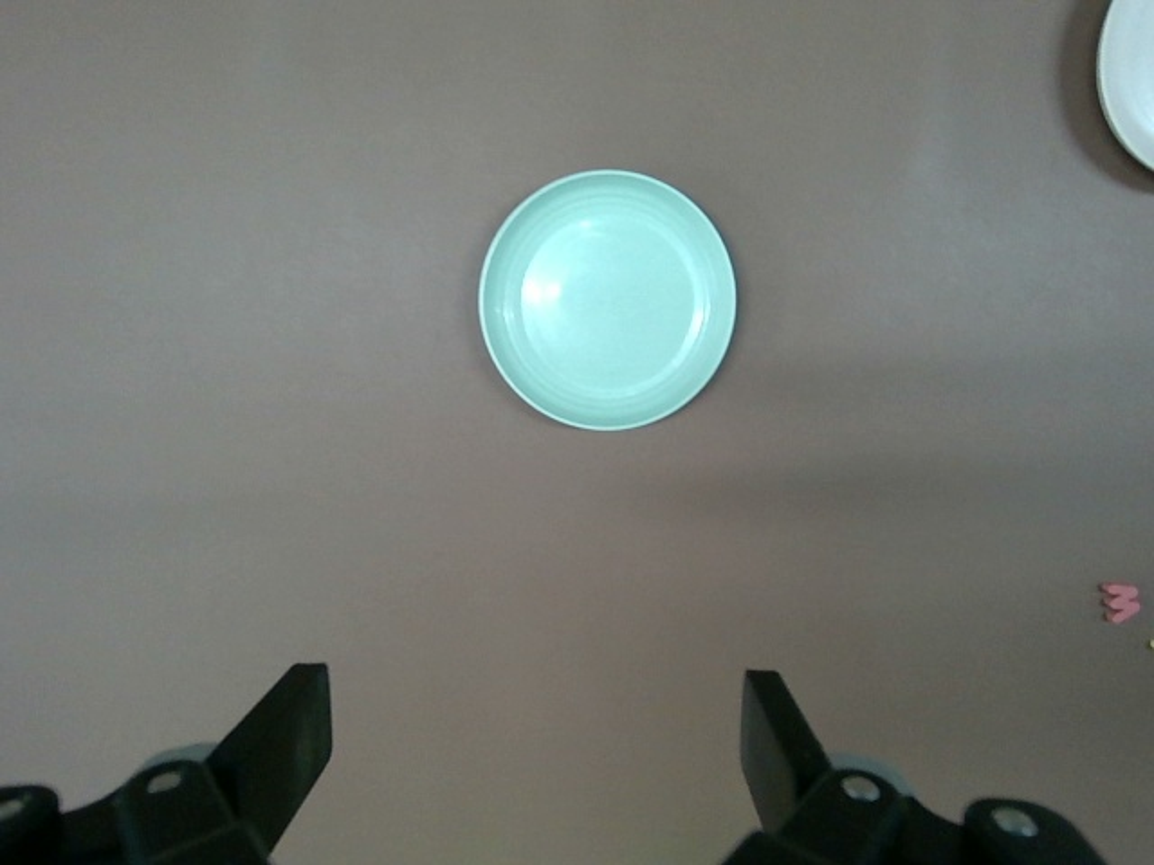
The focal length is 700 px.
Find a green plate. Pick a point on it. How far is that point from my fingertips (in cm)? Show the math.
Where the fingertips would meet: pixel (538, 704), depth ≈ 16.4 cm
Green plate: pixel (606, 278), depth ≈ 56.1 cm
Forward = object depth − fingertip depth = 56.1 − 16.4 = 39.7 cm
Right of the fingertips ≈ 3.0 cm
Down from the fingertips ≈ -19.2 cm
Distance = √(forward² + right² + down²) = √(39.7² + 3.0² + (-19.2)²) = 44.2 cm
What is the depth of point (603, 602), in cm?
61.4
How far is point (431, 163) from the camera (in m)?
0.56
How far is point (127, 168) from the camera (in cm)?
56.1
